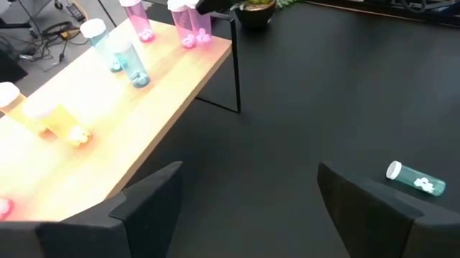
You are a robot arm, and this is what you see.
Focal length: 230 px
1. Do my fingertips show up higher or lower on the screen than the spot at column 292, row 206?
higher
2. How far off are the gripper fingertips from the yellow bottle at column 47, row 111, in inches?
7.7 inches
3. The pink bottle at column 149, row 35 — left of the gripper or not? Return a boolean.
true
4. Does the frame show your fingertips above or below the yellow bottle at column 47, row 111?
below
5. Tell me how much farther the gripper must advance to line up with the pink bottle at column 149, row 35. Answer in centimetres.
26.5 centimetres
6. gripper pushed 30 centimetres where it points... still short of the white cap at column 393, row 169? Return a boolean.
false
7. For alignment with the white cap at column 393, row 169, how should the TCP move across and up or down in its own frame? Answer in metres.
right: 0.221 metres, down: 0.109 metres
